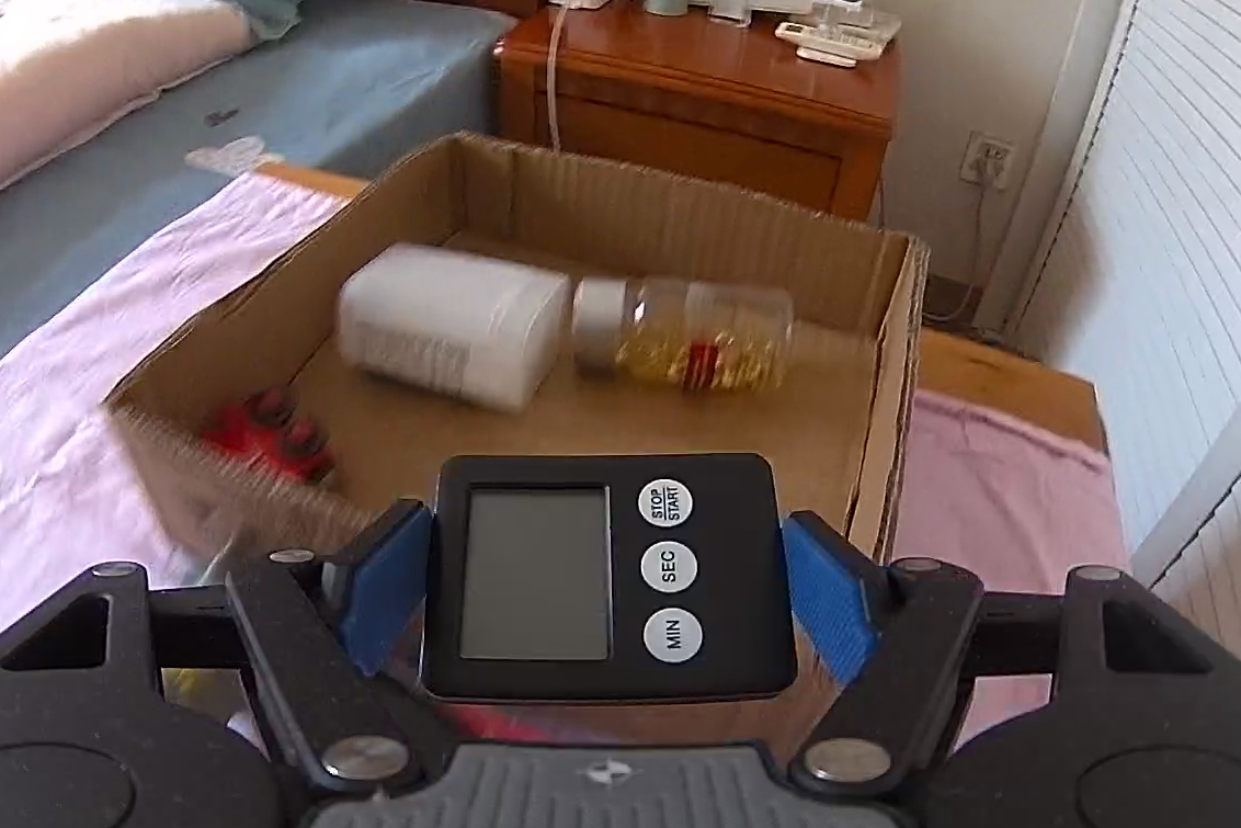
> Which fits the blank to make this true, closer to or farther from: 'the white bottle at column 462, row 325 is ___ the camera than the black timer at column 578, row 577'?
Farther from
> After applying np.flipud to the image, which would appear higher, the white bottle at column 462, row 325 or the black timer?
The black timer
